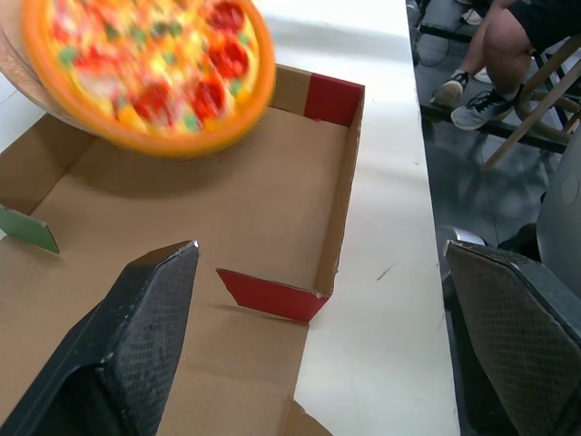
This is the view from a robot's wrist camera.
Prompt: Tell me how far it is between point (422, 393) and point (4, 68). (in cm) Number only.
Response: 31.4

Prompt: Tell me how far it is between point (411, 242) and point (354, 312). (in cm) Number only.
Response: 7.9

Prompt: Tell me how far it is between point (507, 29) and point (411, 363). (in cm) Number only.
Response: 121.2

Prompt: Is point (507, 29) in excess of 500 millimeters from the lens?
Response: Yes.

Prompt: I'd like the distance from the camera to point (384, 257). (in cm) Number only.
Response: 26.3

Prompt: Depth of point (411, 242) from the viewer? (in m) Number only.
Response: 0.275

